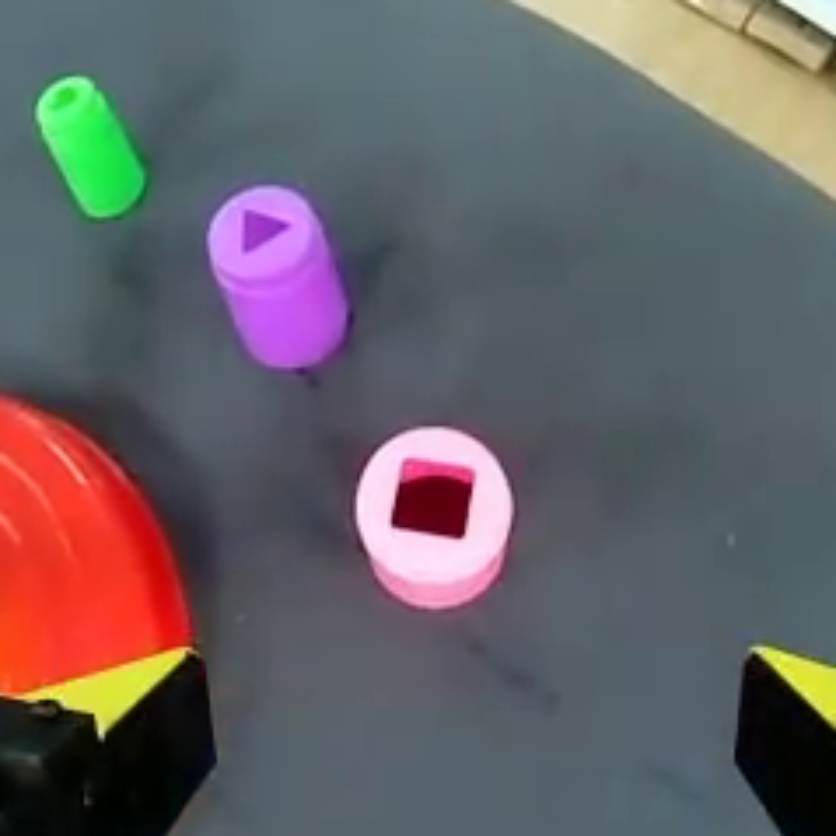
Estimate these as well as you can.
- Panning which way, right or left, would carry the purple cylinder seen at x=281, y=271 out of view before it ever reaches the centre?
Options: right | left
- right
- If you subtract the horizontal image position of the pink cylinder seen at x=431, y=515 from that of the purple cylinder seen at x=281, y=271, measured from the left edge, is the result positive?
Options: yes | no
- no
